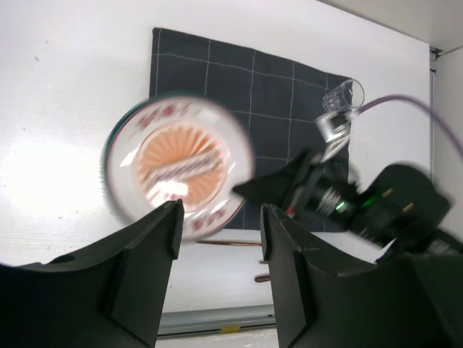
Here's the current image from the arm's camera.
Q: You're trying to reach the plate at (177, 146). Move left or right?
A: Hmm, left.
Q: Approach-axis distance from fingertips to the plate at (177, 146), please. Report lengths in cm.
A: Around 18.1 centimetres forward.
